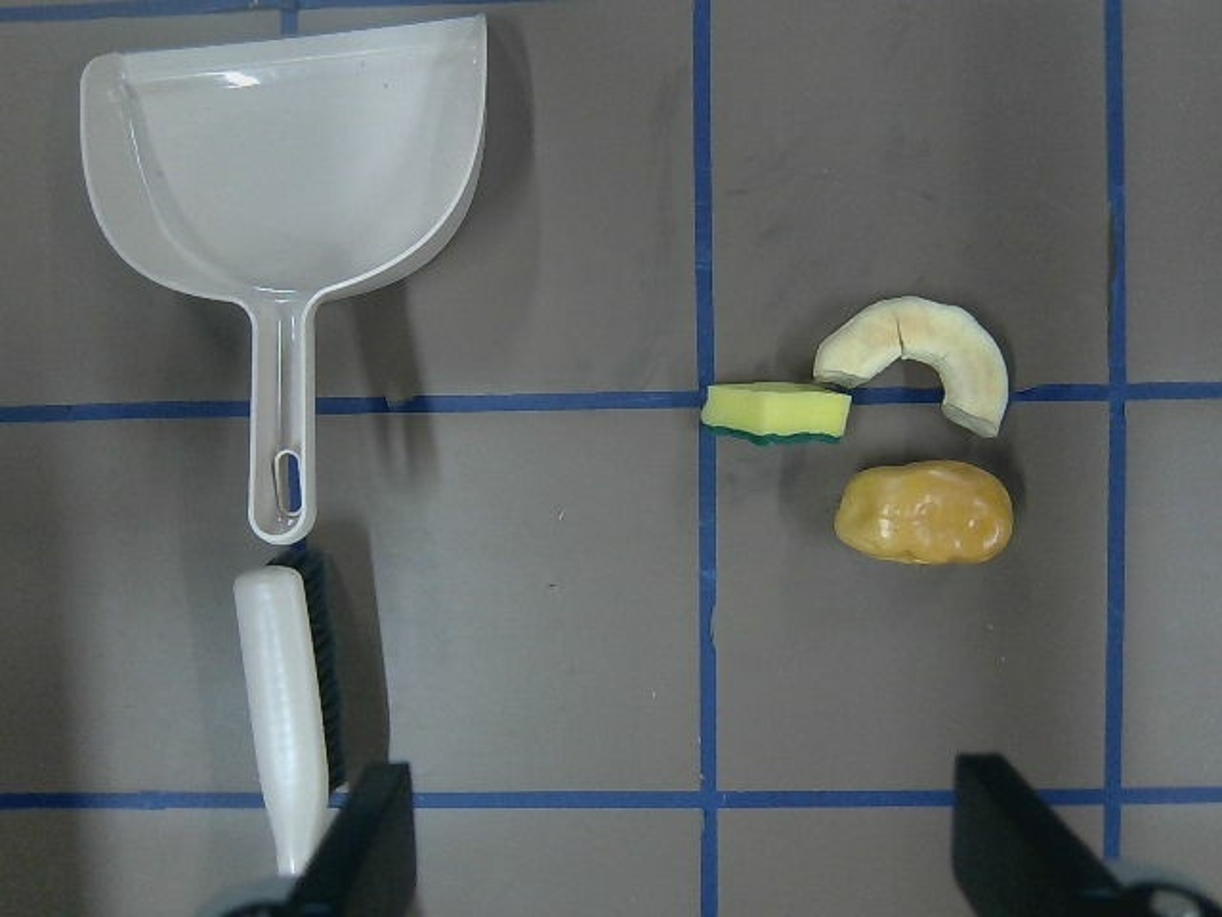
1. Moving the yellow-green sponge wedge horizontally to reach the white dustpan: right or left?
Left.
2. What camera-frame translation would place the yellow-green sponge wedge seen at (760,411) exactly where the handle seen at (281,325) is (left/right, up/down, forward/back)? Use centimetres.
Left 24.9 cm, up 4.3 cm and back 1.7 cm.
3. quick one: in the image, would the handle go down or up to get to the white dustpan?
Up.
4. Is the handle narrow enough to fit between fingers with a 2 cm opening?
No.
